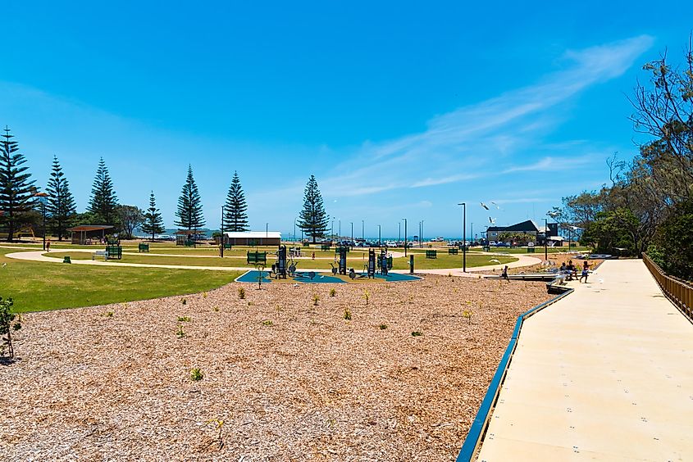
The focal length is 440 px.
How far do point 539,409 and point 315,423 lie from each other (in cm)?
266

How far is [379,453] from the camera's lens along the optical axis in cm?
474

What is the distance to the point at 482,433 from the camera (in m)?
4.13

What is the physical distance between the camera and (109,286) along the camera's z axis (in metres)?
18.1

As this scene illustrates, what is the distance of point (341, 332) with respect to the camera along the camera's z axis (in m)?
10.7

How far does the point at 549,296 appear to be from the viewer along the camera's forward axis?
17.4 m

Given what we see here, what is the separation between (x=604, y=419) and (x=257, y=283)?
1767 centimetres

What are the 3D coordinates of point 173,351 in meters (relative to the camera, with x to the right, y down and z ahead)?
(-3.51, 2.45, 8.84)

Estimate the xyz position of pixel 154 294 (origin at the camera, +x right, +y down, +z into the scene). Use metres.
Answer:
(-7.19, 2.38, 16.33)

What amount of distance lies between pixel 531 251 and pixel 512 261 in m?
20.8

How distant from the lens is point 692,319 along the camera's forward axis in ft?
32.6

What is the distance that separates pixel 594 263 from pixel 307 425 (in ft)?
120

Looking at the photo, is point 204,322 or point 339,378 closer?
point 339,378

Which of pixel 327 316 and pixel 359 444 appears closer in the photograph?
pixel 359 444

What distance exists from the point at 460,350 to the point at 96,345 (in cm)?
763

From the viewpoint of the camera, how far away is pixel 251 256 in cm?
3247

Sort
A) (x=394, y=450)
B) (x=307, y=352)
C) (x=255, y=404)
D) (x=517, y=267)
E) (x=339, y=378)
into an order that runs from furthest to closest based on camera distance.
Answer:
(x=517, y=267) → (x=307, y=352) → (x=339, y=378) → (x=255, y=404) → (x=394, y=450)

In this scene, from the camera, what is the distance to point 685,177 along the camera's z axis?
77.6ft

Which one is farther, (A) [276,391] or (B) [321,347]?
(B) [321,347]

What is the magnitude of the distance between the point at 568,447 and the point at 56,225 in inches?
3386

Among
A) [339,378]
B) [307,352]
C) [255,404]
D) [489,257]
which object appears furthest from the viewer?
[489,257]

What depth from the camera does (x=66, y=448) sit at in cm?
483

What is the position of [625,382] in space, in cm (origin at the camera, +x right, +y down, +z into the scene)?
(366, 199, 573)
